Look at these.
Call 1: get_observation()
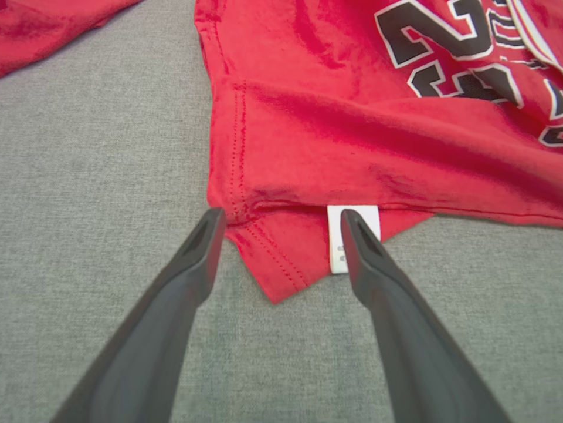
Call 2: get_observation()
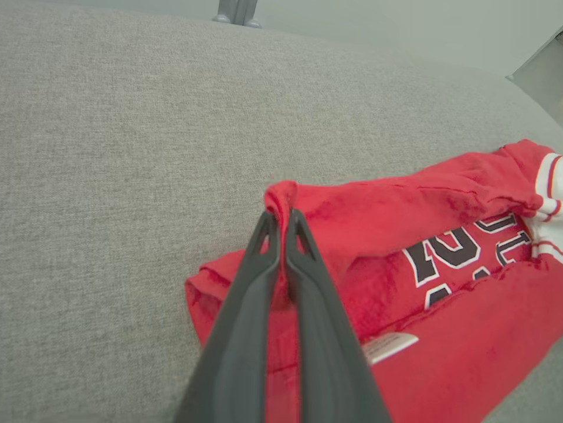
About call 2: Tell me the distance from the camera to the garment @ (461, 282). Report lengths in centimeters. 20.9
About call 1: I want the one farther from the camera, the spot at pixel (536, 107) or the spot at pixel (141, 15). spot at pixel (141, 15)
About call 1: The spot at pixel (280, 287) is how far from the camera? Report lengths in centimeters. 12.9
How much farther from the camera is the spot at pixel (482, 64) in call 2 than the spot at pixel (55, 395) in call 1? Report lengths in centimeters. 77.2
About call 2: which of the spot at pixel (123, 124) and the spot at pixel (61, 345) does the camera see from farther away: spot at pixel (123, 124)
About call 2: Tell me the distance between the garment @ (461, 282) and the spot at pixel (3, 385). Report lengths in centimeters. 26.4
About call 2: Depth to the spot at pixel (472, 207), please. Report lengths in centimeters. 22.8
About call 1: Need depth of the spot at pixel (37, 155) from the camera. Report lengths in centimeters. 15.5
